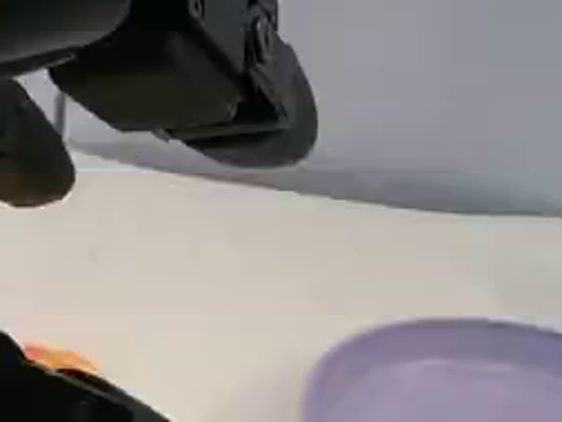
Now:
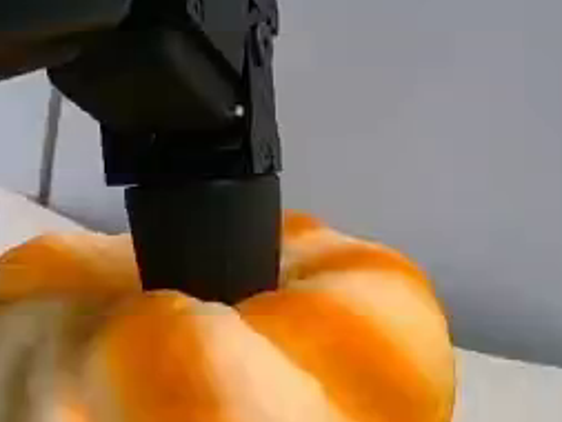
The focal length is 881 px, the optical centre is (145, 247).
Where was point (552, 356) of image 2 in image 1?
[479, 213]
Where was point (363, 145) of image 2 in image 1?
[312, 57]
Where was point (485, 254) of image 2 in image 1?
[417, 134]
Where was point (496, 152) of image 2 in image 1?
[415, 48]
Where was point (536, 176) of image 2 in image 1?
[447, 63]
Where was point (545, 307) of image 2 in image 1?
[468, 172]
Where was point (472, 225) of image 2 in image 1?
[404, 111]
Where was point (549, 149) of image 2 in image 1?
[454, 40]
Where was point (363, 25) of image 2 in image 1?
out of view
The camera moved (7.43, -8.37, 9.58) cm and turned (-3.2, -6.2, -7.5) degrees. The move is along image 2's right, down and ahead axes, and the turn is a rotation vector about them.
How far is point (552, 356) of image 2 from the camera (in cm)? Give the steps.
Same point in image 1: (479, 213)
Lens distortion: small
With the camera's turn undone = (479, 213) rotated by (3.2, 6.2, 7.5) degrees = (599, 213)
Shift in y = 213 - 356 = -143 px
Pixels from centre = 213 - 247 = -34 px
Depth = (focal length * move down - pixels from centre * move ahead) / shift = (881 * (-8.37) - (-34) * 9.58) / (-143) = (-7373.97 - (-325.72)) / (-143) = -7048.25 / (-143) = 49.3 cm
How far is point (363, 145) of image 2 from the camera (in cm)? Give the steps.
Same point in image 1: (312, 57)
Lens distortion: small
With the camera's turn undone = (312, 57) rotated by (3.2, 6.2, 7.5) degrees = (444, 30)
Shift in y = 30 - 145 = -115 px
Pixels from centre = 30 - 247 = -217 px
Depth = (focal length * move down - pixels from centre * move ahead) / shift = (881 * (-8.37) - (-217) * 9.58) / (-115) = (-7373.97 - (-2078.86)) / (-115) = -5295.11 / (-115) = 46.0 cm
